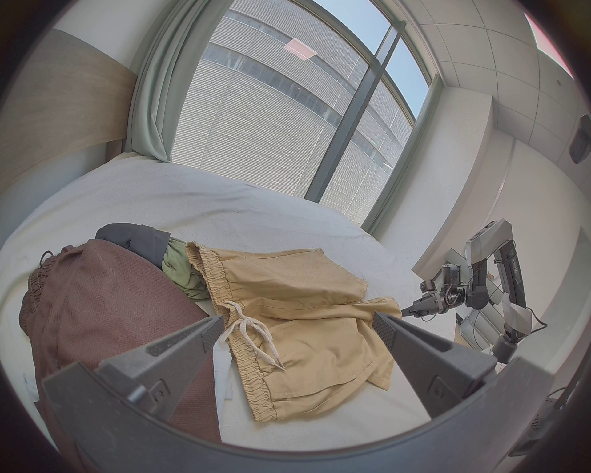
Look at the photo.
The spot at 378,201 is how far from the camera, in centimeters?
195.4cm.

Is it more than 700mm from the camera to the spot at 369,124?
Yep.

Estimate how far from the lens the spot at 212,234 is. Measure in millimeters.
412mm.

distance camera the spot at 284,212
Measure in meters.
0.851m.

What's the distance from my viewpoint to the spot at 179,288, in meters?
0.222m.

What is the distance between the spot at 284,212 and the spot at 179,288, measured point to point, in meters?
0.677m.

